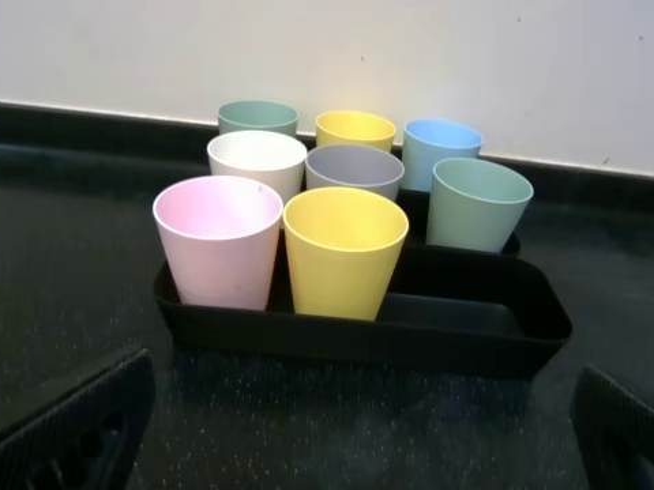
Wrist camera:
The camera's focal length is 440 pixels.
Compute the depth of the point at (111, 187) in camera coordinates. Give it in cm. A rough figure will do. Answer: 46 cm.
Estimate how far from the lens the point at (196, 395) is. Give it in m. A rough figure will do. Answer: 0.26 m.
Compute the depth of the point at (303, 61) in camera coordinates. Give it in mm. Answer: 443 mm.
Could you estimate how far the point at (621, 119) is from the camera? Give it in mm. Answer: 452 mm.
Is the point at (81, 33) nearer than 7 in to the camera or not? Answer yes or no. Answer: No.
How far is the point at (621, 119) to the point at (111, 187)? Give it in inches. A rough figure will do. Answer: 21 in.
